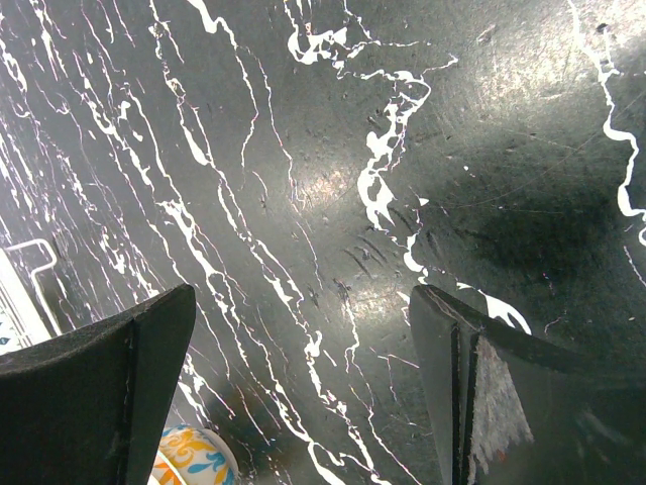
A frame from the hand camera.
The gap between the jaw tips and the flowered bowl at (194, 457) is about 24.0 cm.
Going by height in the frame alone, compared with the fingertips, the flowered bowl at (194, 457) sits lower.
